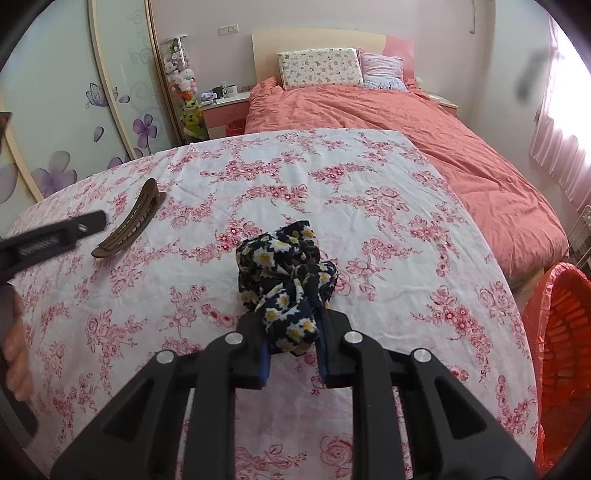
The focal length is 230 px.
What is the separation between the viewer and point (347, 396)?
0.096 meters

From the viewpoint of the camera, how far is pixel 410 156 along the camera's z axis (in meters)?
0.244

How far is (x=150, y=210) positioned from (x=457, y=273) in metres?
0.281

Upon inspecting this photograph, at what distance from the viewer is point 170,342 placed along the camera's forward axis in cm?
11.7

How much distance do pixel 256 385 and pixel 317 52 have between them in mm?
2032

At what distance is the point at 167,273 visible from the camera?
0.151 metres

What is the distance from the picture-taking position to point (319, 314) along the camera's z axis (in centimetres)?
8.5

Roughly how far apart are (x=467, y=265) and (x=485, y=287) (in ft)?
0.078

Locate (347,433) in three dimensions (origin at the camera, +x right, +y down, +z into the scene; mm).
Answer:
(27, 97, 82)

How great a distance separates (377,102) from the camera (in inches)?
47.96

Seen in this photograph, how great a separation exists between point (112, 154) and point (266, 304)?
1601 mm

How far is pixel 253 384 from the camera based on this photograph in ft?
0.198

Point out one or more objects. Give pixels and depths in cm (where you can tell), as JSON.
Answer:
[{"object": "orange bin", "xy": [565, 332]}, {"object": "daisy-print scrunchie", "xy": [286, 280], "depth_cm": 9.9}]

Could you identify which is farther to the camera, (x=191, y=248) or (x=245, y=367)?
(x=191, y=248)

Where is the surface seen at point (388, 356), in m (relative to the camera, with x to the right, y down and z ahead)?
(0.032, 0.039, 0.066)

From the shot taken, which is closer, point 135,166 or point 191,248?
point 191,248

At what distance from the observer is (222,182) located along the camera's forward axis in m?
0.221

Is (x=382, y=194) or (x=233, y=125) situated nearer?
(x=382, y=194)
